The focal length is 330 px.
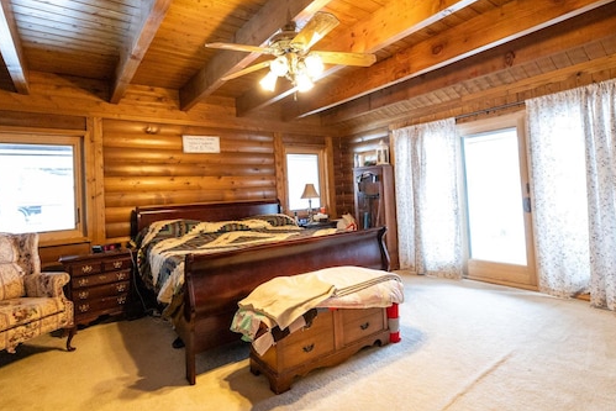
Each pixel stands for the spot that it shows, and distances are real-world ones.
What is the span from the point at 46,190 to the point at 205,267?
2.90 m

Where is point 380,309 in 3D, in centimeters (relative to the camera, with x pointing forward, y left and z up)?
(281, -61, -85)

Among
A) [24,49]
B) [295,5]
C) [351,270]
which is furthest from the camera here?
[24,49]

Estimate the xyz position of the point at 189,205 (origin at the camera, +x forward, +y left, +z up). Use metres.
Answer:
(4.76, 1.66, 0.02)

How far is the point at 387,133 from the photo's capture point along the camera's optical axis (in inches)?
220

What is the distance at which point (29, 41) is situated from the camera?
3.19 m

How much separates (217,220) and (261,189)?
92cm

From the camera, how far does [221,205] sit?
5.03 meters

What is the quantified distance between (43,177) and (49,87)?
3.54 feet

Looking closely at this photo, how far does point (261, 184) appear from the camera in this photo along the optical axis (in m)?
5.51

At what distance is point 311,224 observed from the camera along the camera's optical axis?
5.43 meters

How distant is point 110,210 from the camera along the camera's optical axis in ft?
14.3

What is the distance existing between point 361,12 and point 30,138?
3989mm

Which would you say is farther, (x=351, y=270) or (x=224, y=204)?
(x=224, y=204)

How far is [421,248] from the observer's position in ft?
16.4

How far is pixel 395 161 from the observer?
531 cm

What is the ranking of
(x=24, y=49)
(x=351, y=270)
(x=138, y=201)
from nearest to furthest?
(x=351, y=270) < (x=24, y=49) < (x=138, y=201)

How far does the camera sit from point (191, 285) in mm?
2470

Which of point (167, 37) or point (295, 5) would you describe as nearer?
point (295, 5)

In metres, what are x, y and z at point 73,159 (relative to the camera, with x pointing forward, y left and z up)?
(4.21, 2.92, 0.58)

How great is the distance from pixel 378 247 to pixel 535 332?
1.57m

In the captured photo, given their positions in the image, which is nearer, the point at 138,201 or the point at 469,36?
the point at 469,36

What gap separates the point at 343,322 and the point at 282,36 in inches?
85.6
